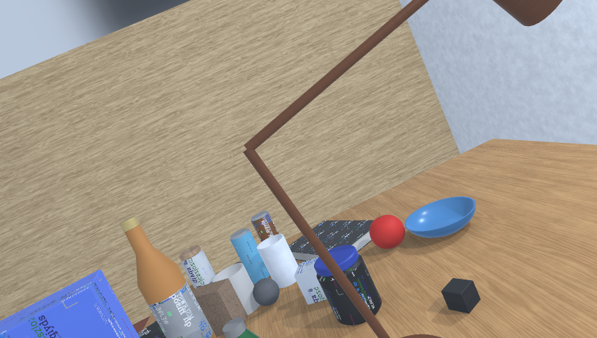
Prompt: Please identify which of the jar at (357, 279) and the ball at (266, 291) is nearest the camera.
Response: the jar

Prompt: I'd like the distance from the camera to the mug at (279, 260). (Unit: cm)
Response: 89.3 centimeters

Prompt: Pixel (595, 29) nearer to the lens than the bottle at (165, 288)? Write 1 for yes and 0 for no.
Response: 0

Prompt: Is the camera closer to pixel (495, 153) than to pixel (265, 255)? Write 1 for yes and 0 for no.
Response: 0

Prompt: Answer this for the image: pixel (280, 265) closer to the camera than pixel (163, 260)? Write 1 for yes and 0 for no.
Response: 0

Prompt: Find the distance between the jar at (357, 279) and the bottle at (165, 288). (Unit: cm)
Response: 33.4 centimeters

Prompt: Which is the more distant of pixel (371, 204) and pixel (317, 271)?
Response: pixel (371, 204)

